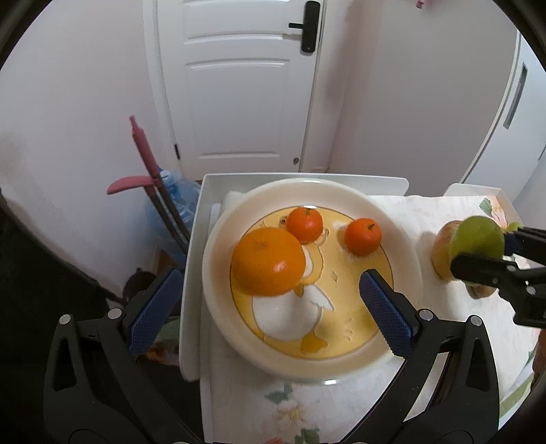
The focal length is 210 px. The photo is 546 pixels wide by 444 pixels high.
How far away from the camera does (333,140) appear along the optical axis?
3.841 feet

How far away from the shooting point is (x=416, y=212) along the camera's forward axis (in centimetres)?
24.9

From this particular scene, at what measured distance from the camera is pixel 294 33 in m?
0.690

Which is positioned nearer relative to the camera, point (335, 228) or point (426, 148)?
point (335, 228)

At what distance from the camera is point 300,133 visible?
3.678 feet

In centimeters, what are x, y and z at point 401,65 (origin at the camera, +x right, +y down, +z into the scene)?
(43.9, -48.6, 48.8)

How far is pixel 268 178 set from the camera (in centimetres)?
22.6

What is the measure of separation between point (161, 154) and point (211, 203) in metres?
1.014

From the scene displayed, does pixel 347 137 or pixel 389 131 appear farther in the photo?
pixel 347 137

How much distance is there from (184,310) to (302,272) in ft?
0.303

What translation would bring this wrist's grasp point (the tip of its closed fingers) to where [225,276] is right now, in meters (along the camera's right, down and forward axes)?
(-0.039, 0.022, 0.035)

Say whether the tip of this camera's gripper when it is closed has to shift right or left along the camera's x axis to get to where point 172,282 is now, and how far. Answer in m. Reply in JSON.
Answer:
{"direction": "left", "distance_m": 0.050}

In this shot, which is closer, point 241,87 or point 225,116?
point 241,87

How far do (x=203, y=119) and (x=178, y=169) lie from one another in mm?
379

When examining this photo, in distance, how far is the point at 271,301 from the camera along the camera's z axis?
6.51 inches

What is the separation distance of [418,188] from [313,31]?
30.76 inches

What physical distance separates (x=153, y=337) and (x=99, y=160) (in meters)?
0.709

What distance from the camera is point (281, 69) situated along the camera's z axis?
832mm

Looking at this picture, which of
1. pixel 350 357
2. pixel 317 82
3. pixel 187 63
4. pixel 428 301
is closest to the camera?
pixel 350 357

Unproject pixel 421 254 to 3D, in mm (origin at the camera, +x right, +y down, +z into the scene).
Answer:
(184, 56, 207)

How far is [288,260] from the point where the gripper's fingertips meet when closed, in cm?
2.2

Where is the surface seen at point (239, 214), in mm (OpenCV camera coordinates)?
(-31, 5, 196)

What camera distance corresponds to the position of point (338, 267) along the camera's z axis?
0.190m

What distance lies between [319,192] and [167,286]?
0.184m

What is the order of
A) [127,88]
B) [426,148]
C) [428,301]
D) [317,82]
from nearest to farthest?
[428,301] < [426,148] < [127,88] < [317,82]

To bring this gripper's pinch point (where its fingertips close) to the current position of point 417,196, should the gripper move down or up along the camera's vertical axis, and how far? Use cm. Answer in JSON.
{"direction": "up", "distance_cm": 5.3}

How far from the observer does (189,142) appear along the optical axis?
1092mm
